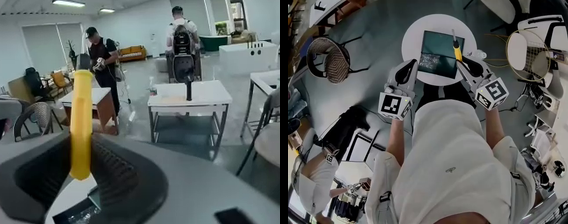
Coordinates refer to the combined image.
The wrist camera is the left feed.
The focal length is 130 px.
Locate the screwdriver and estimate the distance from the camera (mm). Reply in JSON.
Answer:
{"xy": [80, 117], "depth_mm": 95}

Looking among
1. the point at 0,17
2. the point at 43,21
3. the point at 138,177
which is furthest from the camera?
the point at 43,21

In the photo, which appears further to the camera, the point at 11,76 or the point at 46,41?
the point at 46,41

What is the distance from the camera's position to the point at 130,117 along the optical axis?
8.075 feet

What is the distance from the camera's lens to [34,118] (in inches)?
44.30

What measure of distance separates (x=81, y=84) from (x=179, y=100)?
122.0 cm

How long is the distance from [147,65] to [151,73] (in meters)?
0.978

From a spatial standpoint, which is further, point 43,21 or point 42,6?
point 43,21

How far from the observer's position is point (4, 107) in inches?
5.12

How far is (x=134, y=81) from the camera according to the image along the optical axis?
3961 mm

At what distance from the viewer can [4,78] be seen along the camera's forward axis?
2086mm

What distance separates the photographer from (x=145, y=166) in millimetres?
87

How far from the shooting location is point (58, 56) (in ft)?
12.722

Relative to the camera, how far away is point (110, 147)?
90 millimetres

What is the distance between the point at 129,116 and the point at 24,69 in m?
3.308

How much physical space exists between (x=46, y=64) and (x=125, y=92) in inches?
114.98

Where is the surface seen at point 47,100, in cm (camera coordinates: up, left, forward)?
(23.0, 279.5, 340.5)

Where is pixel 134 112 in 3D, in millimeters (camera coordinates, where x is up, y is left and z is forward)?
(-18, 96, 2590)
